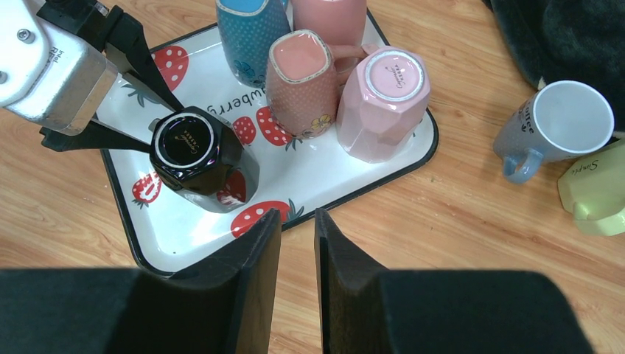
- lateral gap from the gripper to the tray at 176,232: 5.5 inches left
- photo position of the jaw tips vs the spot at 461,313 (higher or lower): higher
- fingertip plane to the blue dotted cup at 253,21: 8.4 inches
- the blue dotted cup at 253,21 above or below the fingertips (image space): above
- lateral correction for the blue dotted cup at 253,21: 1.8 inches left
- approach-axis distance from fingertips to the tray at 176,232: 3.6 inches
